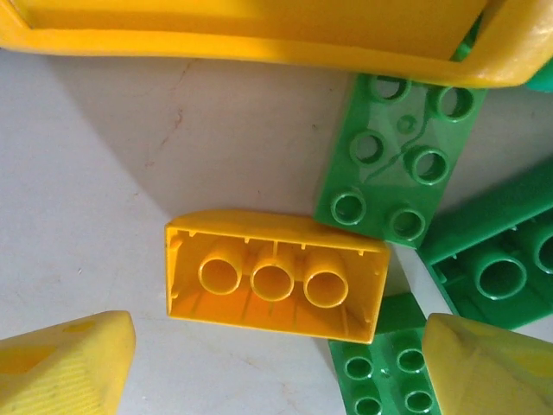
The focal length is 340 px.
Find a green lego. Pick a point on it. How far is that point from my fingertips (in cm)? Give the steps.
Where the fingertips would meet: at (279, 329), depth ≈ 9.4 cm
Green lego: at (403, 134), depth ≈ 8.4 cm
Forward = object depth - fingertip depth = 8.4 - 9.4 = -1.0 cm
Right of the fingertips ≈ 3.1 cm
Down from the fingertips ≈ -5.2 cm
Total distance = √(forward² + right² + down²) = √((-1.0)² + 3.1² + (-5.2)²) = 6.1 cm
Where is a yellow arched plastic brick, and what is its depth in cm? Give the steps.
Position in the image: (277, 272)
Edge pixels: (167, 257), (383, 286)
Apparent span = √((383 - 167)² + (286 - 257)²) = 218 px
Real span ≈ 6.3 cm
Depth = focal length · real span / apparent span = 340 · 6.3 / 218 = 9.8 cm
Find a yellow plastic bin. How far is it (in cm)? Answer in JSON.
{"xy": [398, 38], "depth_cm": 6.4}
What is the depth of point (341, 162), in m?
0.089
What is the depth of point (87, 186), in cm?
11.9
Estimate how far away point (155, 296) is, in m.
0.131
